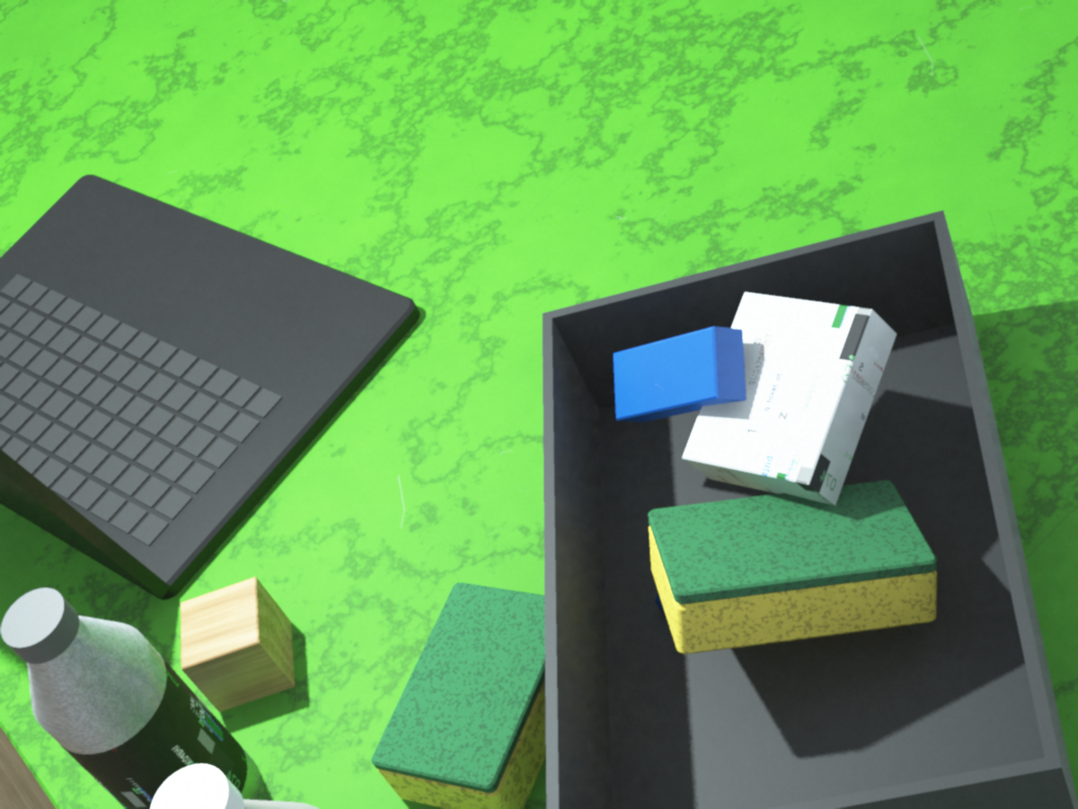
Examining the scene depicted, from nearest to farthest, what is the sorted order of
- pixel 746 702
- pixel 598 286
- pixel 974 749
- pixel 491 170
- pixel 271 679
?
pixel 974 749
pixel 746 702
pixel 271 679
pixel 598 286
pixel 491 170

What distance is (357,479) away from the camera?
1.039m

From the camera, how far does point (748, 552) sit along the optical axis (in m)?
0.832

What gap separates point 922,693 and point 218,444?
0.430m

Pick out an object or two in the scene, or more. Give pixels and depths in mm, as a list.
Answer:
- bottle (118, 702): 837 mm
- box (795, 398): 863 mm

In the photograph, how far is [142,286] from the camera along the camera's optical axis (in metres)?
1.193

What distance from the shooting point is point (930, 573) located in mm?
818

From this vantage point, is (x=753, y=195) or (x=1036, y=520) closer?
(x=1036, y=520)

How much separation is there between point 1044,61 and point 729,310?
0.836 ft

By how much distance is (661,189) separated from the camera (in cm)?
110.3

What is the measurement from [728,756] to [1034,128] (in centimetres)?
39.5

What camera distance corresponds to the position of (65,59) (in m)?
1.418

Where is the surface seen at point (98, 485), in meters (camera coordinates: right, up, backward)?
(-0.247, -0.046, -1.088)

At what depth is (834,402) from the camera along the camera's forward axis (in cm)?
85.1

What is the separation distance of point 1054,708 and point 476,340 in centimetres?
41.5

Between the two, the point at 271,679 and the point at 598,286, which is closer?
the point at 271,679

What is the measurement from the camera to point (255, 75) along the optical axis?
1.319 metres

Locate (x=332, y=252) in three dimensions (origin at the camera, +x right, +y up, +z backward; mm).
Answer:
(-124, 92, -1169)
